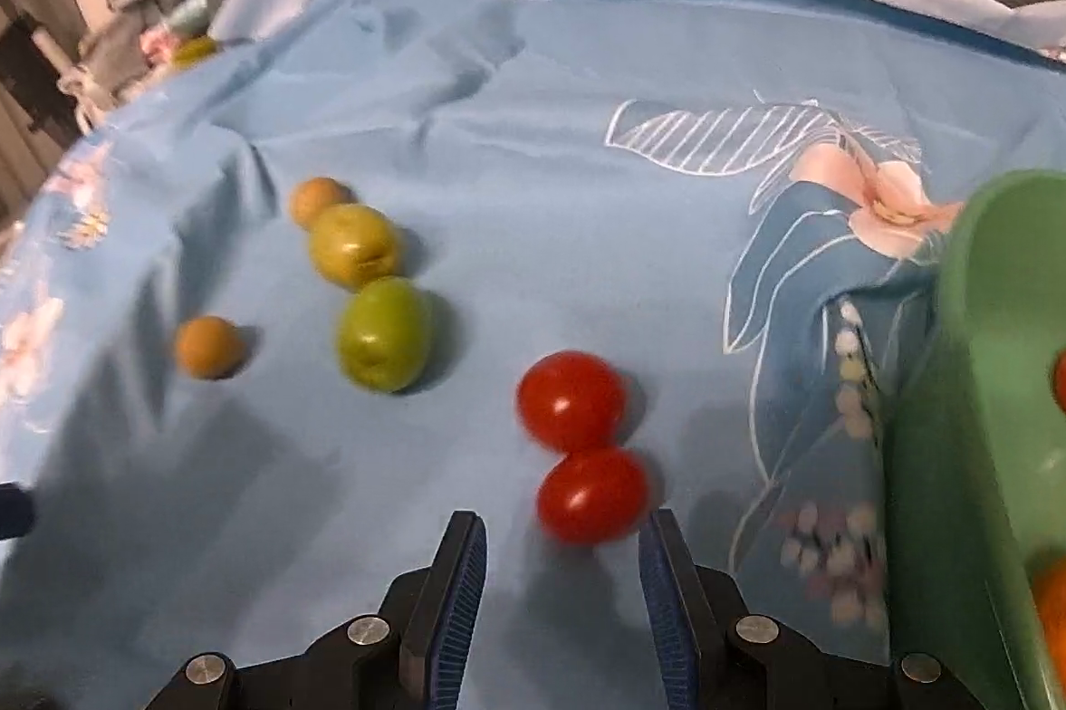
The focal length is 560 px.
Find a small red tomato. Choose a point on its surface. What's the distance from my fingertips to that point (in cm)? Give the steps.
Where the fingertips would meet: at (571, 536), depth ≈ 12.9 cm
Small red tomato: at (592, 494), depth ≈ 13.9 cm
Ahead = object depth − fingertip depth = 13.9 − 12.9 = 1.0 cm
Right of the fingertips ≈ 0.6 cm
Down from the fingertips ≈ -0.8 cm
Total distance = √(ahead² + right² + down²) = √(1.0² + 0.6² + (-0.8)²) = 1.4 cm
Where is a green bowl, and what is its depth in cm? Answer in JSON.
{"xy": [955, 446], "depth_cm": 8.1}
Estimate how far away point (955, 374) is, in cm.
8.3
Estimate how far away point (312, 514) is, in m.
0.162
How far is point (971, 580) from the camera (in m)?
0.072
